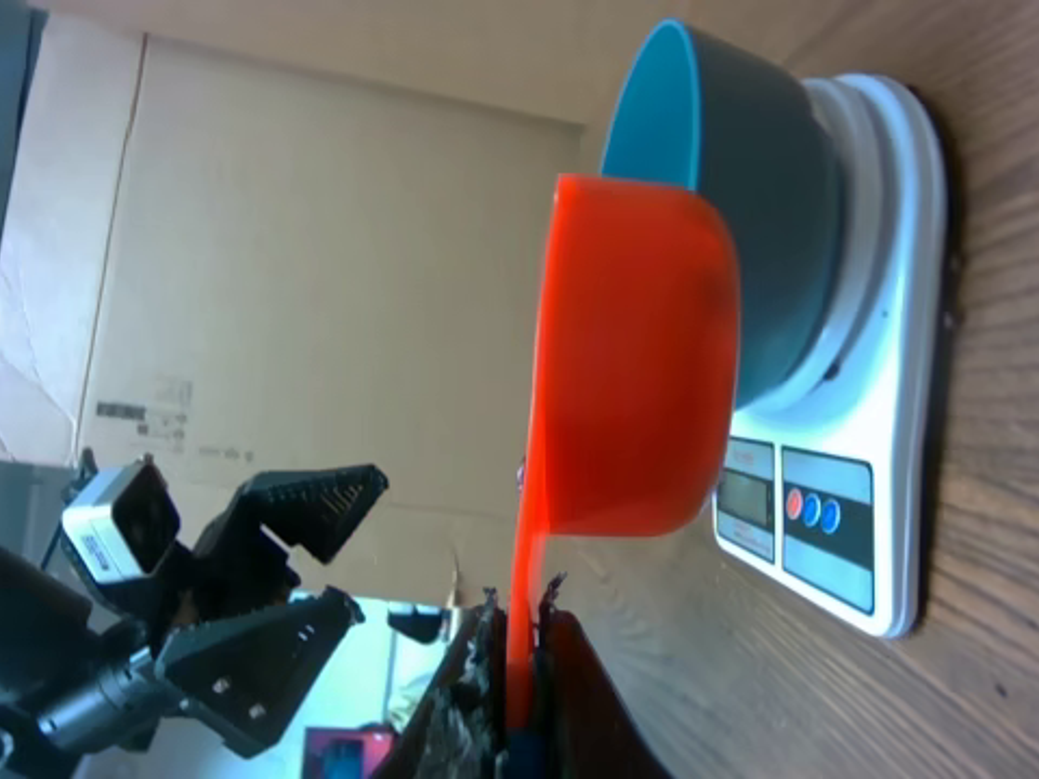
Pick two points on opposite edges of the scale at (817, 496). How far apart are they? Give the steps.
Real size ≈ 21.2 cm
Edges: (811, 601), (857, 77)
Apparent size = sqrt((857 - 811)^2 + (601 - 77)^2) = 526 px
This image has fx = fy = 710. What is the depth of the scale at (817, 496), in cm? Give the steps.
Depth = focal length * real size / apparent size = 710 * 21.2 / 526 = 28.6 cm
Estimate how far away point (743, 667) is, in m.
0.37
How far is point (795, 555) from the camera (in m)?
0.30
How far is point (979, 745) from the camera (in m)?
0.22
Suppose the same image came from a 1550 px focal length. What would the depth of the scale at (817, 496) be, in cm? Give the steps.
Depth = focal length * real size / apparent size = 1550 * 21.2 / 526 = 62.5 cm
